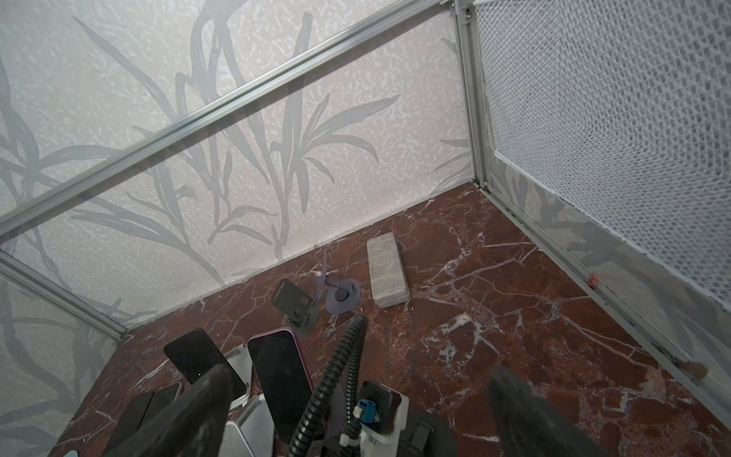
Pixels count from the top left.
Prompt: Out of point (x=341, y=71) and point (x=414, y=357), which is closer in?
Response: point (x=414, y=357)

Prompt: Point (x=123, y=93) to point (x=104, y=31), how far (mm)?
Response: 94 mm

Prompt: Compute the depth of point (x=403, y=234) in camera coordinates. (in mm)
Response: 618 mm

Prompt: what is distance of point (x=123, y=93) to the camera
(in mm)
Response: 512 mm

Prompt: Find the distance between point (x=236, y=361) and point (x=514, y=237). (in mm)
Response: 603 mm

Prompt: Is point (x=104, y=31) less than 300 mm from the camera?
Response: nope

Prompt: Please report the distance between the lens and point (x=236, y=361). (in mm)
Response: 532 mm

